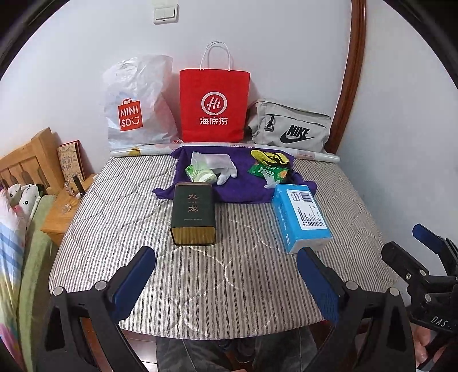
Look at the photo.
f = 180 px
Which is nearer to bumping into the bottom border of the picture: the yellow-black sock at (270, 157) or the blue tissue pack?
=> The blue tissue pack
In a left-right mirrored copy of the photo, which side of the white glove is the blue tissue pack on, right or left?
=> Left
